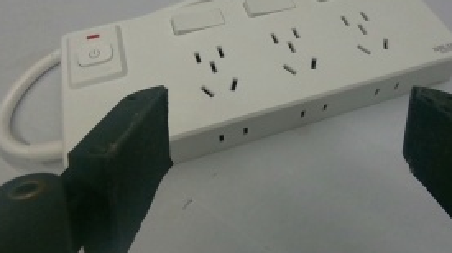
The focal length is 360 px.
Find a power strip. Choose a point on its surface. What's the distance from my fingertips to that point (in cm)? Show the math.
Where the fingertips would meet: pixel (282, 107), depth: about 11.2 cm
Power strip: pixel (270, 58), depth: about 19.2 cm
Ahead = object depth - fingertip depth = 19.2 - 11.2 = 8.0 cm
Right of the fingertips: about 0.0 cm
Down from the fingertips: about -2.2 cm
Distance = sqrt(ahead^2 + right^2 + down^2) = sqrt(8.0^2 + 0.0^2 + (-2.2)^2) = 8.3 cm
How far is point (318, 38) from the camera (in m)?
0.200
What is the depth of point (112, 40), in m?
0.197
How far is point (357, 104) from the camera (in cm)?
19.7
